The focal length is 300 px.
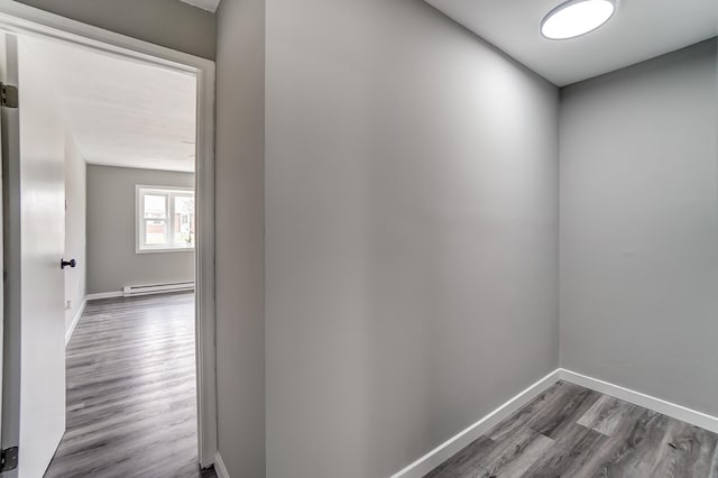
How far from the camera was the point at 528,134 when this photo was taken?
2.32 m

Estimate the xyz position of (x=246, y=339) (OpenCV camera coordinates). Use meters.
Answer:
(-0.47, 0.42, 1.25)

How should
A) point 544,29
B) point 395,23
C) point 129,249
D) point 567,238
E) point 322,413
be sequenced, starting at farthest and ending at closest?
1. point 129,249
2. point 567,238
3. point 544,29
4. point 395,23
5. point 322,413

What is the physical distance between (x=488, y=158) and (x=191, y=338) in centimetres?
383

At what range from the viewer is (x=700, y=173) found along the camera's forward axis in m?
2.03

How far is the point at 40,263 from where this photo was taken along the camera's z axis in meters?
1.64

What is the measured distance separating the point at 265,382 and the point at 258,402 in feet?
0.39

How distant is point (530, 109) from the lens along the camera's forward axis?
7.64ft

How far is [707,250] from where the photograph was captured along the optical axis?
2.02m

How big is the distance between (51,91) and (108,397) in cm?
230

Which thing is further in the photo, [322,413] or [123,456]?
[123,456]

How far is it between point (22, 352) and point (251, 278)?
1.21m

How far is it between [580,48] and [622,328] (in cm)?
211

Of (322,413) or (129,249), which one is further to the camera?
(129,249)

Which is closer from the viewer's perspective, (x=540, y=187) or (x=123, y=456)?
(x=123, y=456)

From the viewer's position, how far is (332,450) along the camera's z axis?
4.14 feet

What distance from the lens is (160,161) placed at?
553cm

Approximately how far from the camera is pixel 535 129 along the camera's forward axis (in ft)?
7.84

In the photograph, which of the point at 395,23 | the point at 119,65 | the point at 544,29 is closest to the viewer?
the point at 395,23

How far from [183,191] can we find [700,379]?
8037mm

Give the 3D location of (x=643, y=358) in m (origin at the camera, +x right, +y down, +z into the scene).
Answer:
(2.16, 0.91, 2.29)

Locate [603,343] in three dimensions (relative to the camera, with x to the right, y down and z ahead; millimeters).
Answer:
(2005, 862, 2477)

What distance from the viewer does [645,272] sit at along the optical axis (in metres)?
2.27
